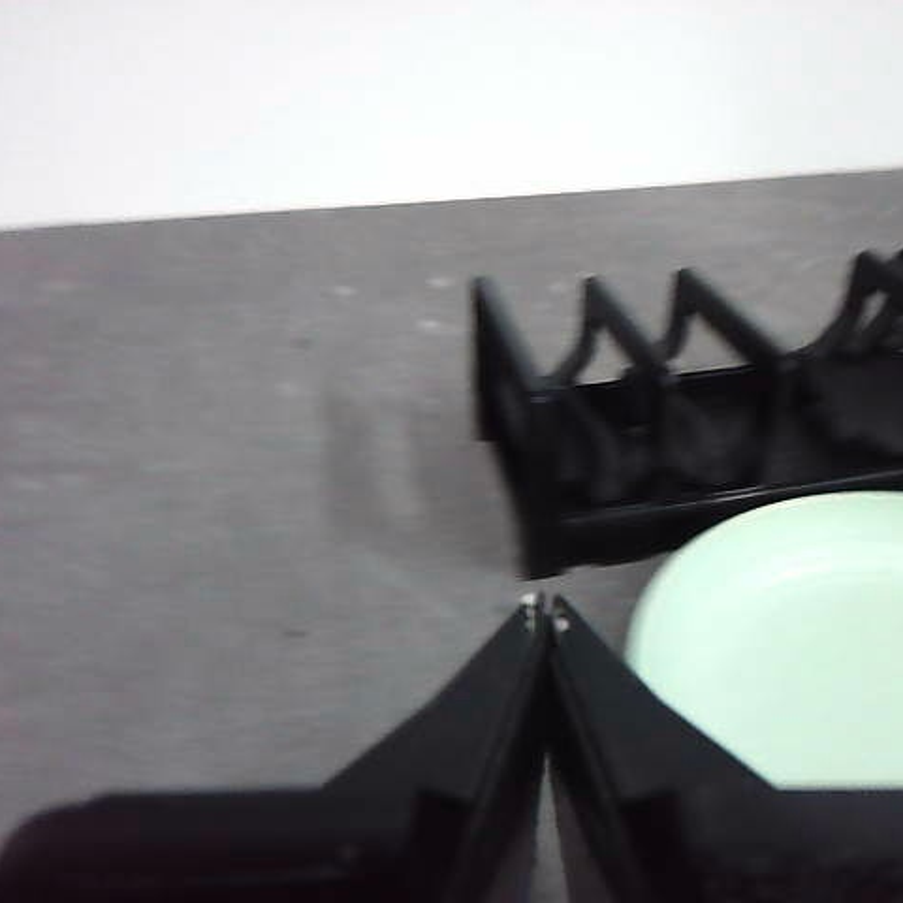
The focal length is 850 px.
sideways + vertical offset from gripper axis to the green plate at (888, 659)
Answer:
right: 11.7 cm and down: 9.6 cm
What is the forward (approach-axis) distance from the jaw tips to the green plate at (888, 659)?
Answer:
13.3 cm
